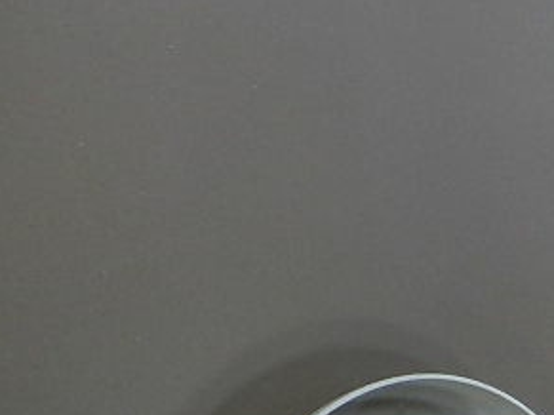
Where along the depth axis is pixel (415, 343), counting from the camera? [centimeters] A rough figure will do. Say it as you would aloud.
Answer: Thirty-nine centimetres.
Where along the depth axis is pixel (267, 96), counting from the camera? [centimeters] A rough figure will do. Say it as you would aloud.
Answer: Thirty-six centimetres.
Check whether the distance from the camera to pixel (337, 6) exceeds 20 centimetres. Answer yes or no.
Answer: Yes.
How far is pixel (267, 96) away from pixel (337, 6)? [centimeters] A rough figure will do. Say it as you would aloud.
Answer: Six centimetres.
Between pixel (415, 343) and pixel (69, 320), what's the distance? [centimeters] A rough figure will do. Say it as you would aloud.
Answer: Fifteen centimetres.
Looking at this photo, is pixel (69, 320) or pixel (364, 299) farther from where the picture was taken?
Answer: Pixel (364, 299).
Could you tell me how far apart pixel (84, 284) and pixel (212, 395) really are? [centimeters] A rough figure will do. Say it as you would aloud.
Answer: Seven centimetres.
